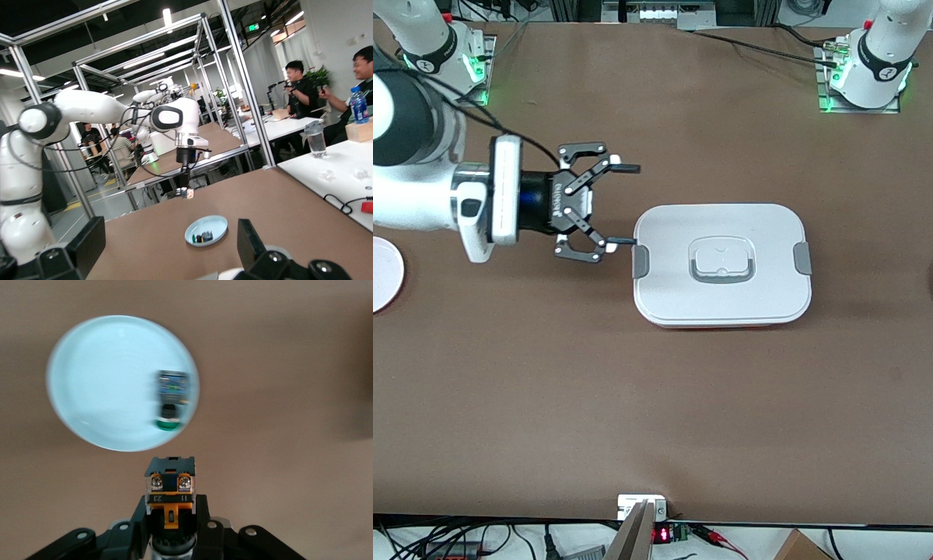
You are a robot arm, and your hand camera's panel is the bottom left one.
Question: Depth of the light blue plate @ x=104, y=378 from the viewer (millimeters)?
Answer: 295 mm, roughly.

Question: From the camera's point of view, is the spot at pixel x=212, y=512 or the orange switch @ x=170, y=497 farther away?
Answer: The spot at pixel x=212, y=512, I'd say.

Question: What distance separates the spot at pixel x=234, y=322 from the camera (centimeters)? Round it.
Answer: 30 cm, roughly.

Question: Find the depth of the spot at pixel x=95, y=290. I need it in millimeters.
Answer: Close to 254 mm.

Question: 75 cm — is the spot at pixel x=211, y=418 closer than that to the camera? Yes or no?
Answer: Yes.

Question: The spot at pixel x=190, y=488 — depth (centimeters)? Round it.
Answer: Looks like 13 cm.

